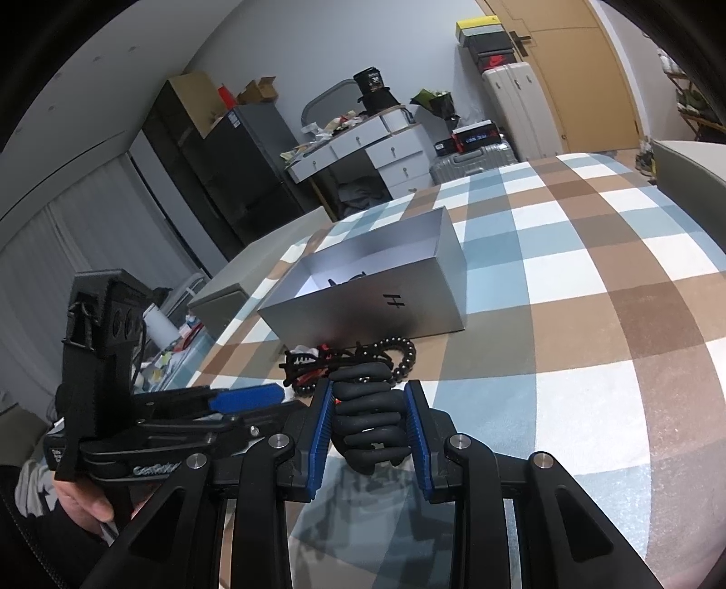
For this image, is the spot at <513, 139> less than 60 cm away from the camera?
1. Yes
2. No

2

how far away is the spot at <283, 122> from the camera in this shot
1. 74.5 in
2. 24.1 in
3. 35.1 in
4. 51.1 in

1

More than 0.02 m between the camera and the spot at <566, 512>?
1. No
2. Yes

2

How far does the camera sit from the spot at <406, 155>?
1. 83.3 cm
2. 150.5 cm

2

